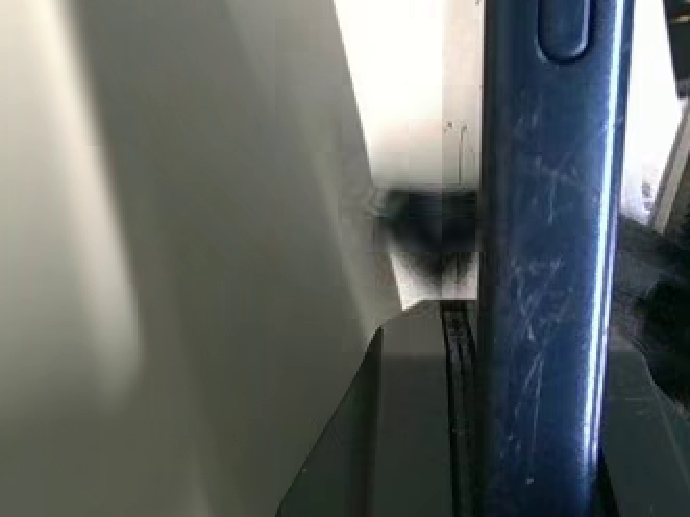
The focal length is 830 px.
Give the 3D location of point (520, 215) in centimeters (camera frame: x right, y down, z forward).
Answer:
(1.3, -0.3, 6.0)

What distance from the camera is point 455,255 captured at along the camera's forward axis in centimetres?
14.8

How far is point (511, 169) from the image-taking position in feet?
0.196

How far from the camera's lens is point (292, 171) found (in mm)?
128

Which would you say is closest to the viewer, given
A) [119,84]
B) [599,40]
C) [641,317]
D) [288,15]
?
[599,40]

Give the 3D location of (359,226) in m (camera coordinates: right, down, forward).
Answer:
(0.003, -0.006, 0.143)

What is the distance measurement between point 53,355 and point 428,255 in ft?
0.269

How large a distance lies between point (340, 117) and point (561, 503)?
0.310 ft

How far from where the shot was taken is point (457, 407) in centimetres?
7.2

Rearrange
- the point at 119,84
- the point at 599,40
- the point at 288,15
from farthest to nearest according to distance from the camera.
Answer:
the point at 288,15 → the point at 119,84 → the point at 599,40

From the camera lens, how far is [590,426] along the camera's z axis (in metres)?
0.062

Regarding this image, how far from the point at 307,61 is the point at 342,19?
0.061ft

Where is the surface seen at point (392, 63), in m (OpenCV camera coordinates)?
(0.010, -0.040, 0.169)

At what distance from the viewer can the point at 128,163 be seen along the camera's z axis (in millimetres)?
96

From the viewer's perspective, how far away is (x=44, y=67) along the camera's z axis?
0.289ft

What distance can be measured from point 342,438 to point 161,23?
0.197ft

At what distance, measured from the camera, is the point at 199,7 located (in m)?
0.113

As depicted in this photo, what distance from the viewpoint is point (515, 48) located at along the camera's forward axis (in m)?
0.059

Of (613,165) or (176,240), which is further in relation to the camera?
(176,240)

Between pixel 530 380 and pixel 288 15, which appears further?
pixel 288 15

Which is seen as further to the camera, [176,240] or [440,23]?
[440,23]

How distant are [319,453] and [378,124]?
95 mm

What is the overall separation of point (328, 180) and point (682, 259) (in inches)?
3.77
